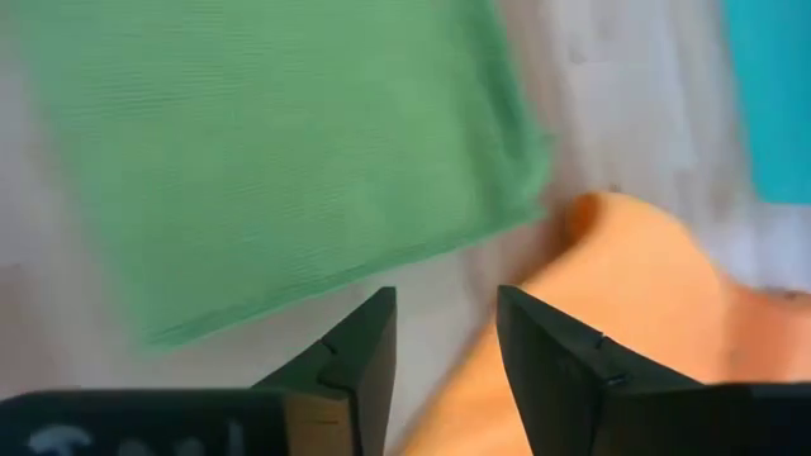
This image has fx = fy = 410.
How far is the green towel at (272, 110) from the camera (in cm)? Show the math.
Physical size ~ 17.6 cm
Endpoints: (67, 182), (502, 30)
Apparent size = sqrt((502 - 67)**2 + (182 - 30)**2) = 461 px
Depth = focal length * physical size / apparent size = 410 * 17.6 / 461 = 15.7 cm
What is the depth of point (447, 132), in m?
0.175
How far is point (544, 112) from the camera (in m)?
0.197
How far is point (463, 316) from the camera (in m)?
0.176
